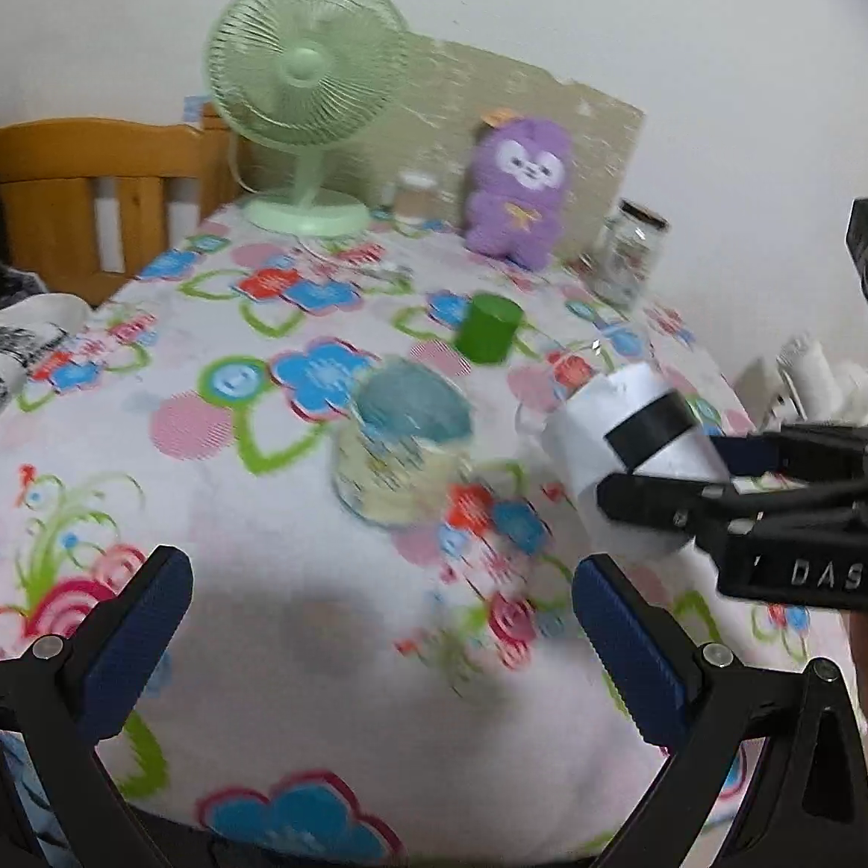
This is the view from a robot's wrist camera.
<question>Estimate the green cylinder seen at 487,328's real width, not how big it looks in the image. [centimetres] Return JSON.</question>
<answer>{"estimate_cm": 4.6}</answer>
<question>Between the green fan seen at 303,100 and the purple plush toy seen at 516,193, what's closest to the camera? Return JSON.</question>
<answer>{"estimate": "green fan"}</answer>
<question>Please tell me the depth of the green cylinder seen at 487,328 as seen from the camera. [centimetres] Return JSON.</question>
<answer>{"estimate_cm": 36.4}</answer>
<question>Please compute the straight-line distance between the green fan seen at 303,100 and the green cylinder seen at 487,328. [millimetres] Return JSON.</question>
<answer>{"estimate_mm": 301}</answer>
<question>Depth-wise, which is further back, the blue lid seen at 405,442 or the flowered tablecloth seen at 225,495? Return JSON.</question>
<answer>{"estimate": "flowered tablecloth"}</answer>
